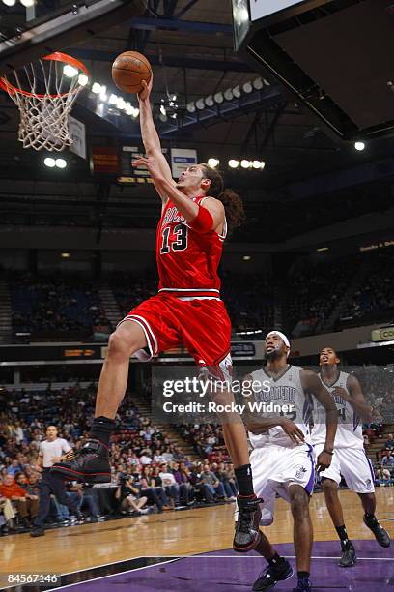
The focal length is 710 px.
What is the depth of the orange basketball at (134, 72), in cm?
435.9
